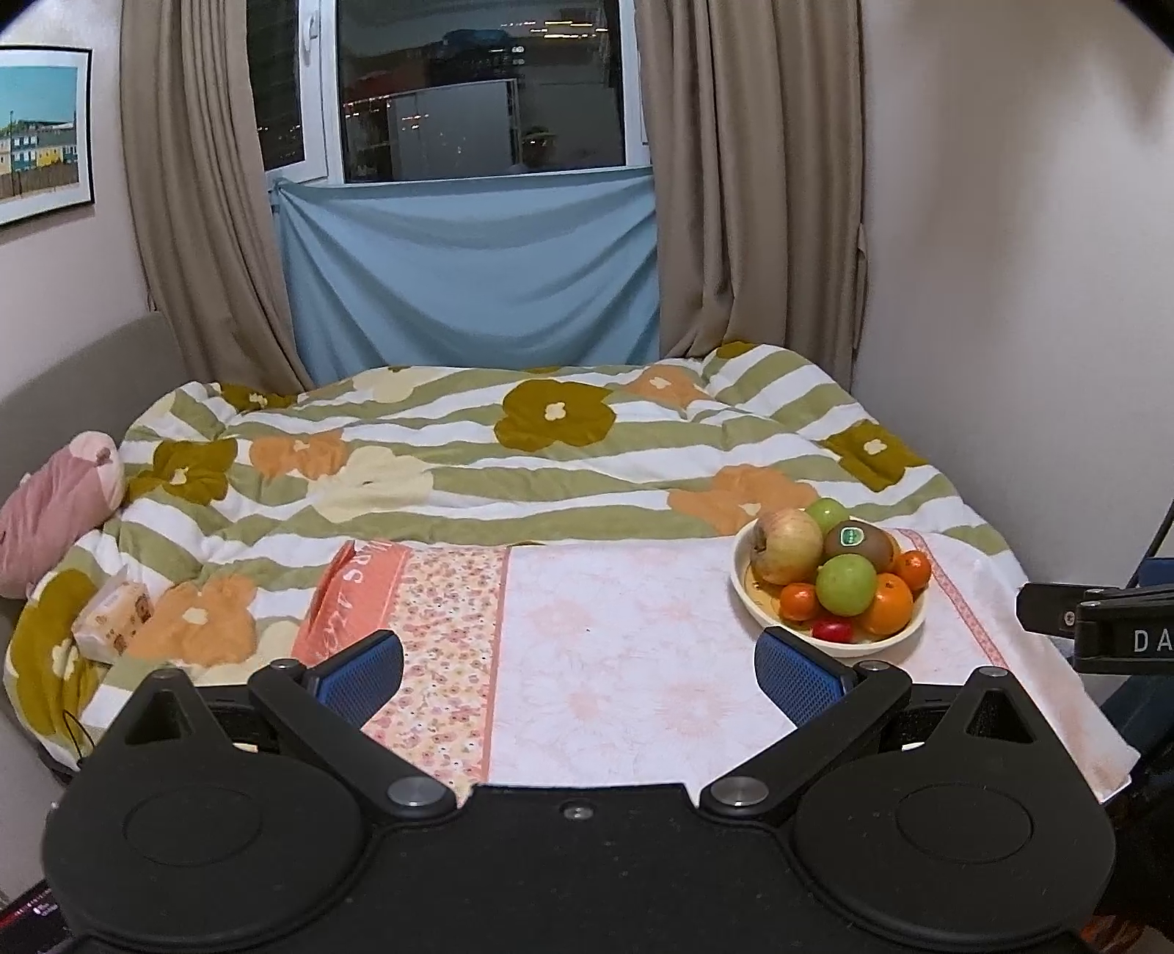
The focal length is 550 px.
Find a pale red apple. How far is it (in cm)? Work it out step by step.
Pixel: (787, 545)
Endpoints: (785, 509), (787, 584)
Size in the image = √((787 − 785)² + (584 − 509)²) = 75 px
True size ≈ 6.8 cm
Distance = focal length × true size / size in the image = 550 × 6.8 / 75 = 49.9 cm
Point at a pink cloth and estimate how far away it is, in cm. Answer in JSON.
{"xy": [617, 631], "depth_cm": 46.9}
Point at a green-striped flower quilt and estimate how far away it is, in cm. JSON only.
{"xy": [456, 455], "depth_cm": 108.0}
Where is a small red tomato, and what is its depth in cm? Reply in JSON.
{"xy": [831, 630], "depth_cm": 41.4}
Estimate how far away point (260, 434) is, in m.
1.102
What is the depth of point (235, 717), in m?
0.083
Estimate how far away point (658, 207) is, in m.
1.312
